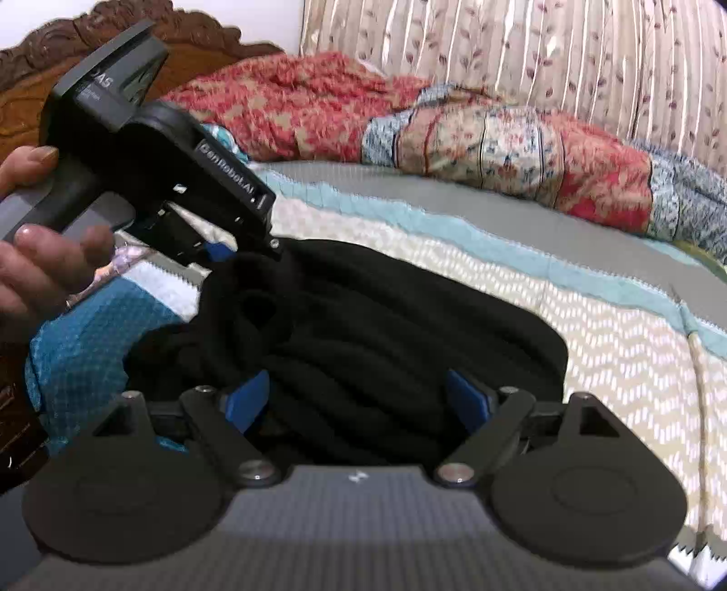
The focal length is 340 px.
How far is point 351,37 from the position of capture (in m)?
1.170

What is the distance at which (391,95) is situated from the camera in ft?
2.940

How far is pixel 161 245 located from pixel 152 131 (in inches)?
4.21

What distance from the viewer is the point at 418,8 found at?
0.984 m

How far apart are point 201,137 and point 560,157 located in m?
0.634

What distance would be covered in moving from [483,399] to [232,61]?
135.0 centimetres

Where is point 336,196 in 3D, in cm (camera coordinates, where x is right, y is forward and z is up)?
(-4.0, 58.0, 17.1)

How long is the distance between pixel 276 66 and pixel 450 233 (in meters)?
0.925

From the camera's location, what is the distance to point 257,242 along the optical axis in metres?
0.177

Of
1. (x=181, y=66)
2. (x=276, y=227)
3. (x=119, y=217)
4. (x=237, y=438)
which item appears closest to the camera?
(x=237, y=438)

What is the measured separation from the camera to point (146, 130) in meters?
0.115

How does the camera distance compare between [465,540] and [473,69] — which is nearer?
[465,540]

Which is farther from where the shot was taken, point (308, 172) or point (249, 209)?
point (308, 172)

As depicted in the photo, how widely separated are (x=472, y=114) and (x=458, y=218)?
45.4 centimetres

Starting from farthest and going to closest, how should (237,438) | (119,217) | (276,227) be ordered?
1. (276,227)
2. (119,217)
3. (237,438)

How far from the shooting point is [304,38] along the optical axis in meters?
1.224

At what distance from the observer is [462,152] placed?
60.9 centimetres

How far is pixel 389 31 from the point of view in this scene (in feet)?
3.581

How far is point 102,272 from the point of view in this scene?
0.337m

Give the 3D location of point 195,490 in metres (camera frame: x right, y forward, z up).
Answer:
(-0.029, 0.047, -0.035)

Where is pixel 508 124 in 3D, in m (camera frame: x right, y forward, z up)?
(0.325, 0.622, 0.368)

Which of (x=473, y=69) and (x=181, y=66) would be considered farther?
(x=473, y=69)

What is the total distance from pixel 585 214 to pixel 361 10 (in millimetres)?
1259
